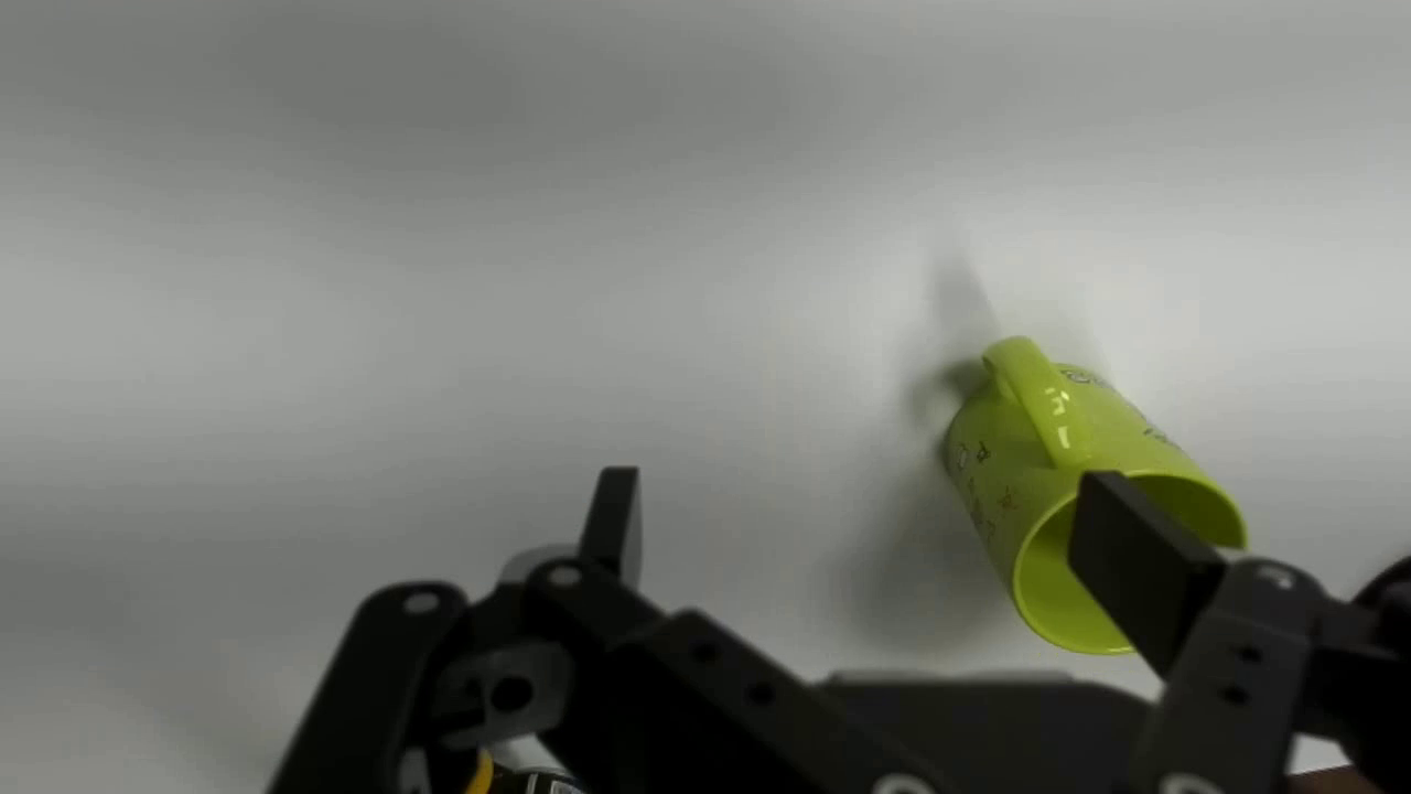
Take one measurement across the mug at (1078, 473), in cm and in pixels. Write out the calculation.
Real span ≈ 7.9 cm
Endpoints: (990, 556), (1142, 415)
Span in pixels = √((1142 - 990)² + (556 - 415)²) = 207 px
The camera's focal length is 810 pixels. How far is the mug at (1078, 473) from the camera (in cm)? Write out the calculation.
Depth = focal length · real span / span in pixels = 810 · 7.9 / 207 = 30.9 cm
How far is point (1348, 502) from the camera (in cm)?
39.9
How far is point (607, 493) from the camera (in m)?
0.144
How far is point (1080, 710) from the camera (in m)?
0.092
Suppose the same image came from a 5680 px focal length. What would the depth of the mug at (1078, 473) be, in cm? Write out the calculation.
Depth = focal length · real span / span in pixels = 5680 · 7.9 / 207 = 216.8 cm
